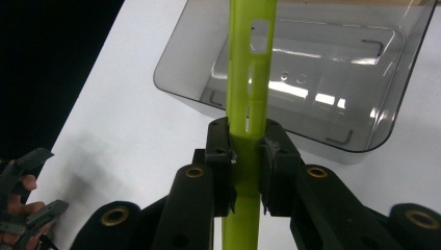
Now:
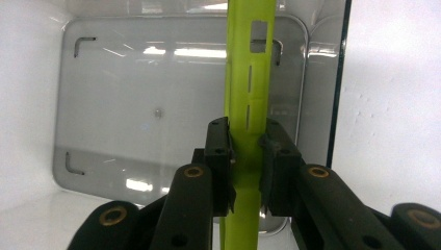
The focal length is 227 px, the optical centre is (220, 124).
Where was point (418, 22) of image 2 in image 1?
out of view
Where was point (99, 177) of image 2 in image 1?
hidden
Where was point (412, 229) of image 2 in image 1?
on the gripper
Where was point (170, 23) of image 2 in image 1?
[306, 25]
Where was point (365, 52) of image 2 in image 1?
out of view
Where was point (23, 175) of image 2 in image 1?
[177, 101]
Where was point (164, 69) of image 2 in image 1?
[296, 50]
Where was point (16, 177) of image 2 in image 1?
[172, 102]
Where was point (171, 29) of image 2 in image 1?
[306, 28]
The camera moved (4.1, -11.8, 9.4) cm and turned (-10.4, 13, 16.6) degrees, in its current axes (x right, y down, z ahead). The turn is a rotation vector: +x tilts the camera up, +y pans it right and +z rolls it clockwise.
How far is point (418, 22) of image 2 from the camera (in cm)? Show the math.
Same point in image 1: out of view, so can't triangulate
Depth ≈ 14.5 cm
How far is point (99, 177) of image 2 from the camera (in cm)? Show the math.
Same point in image 1: hidden, so can't triangulate
Depth ≈ 20.8 cm
